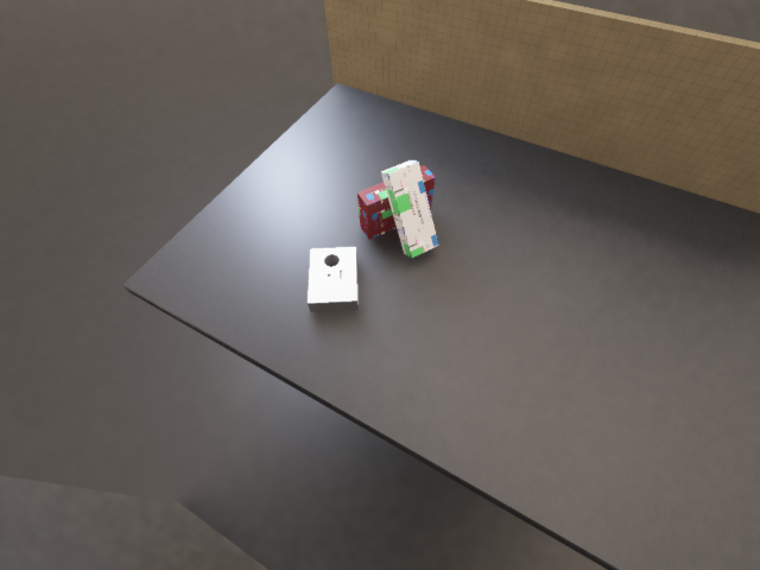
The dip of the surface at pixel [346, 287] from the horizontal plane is 0 degrees.
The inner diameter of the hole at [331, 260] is 1 inch.
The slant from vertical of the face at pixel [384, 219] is 0 degrees.
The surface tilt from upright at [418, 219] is 34 degrees.
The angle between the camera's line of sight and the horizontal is 57 degrees.
